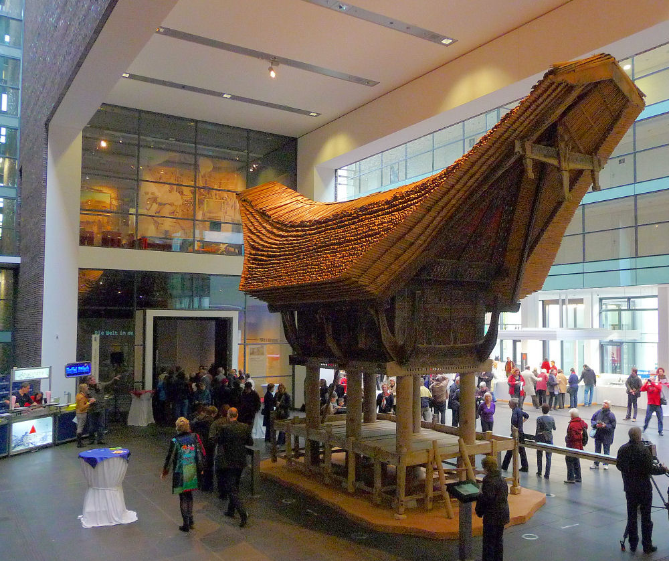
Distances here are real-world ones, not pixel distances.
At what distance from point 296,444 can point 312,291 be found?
3.79 m

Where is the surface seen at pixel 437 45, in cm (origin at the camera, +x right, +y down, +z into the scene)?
(216, -490, 1259)

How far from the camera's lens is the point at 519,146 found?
6.38 m

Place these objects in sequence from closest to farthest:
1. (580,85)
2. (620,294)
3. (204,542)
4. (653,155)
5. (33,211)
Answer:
(580,85)
(204,542)
(653,155)
(33,211)
(620,294)

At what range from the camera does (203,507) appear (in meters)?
8.63

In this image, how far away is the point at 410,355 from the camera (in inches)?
312

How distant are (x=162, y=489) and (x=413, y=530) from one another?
4288mm

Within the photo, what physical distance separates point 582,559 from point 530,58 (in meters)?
8.61

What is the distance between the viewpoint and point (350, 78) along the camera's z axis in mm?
14602

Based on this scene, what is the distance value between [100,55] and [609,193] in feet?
39.7

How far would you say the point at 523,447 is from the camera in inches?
413

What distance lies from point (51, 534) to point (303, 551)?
316 centimetres

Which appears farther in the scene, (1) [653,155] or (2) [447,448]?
(1) [653,155]

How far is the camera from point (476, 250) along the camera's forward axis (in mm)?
8102

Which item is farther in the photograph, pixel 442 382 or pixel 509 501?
pixel 442 382

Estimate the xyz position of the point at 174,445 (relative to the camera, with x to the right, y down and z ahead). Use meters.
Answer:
(-1.98, 2.05, 7.49)

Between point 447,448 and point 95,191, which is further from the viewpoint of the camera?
point 95,191

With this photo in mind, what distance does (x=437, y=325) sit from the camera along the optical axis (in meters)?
8.27

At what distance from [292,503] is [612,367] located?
17919 millimetres

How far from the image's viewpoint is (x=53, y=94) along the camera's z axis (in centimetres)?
1436

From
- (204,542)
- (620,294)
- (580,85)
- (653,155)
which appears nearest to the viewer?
(580,85)

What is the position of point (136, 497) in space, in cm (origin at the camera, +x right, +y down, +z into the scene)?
(-298, 327, 907)

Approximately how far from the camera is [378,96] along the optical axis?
15.6m
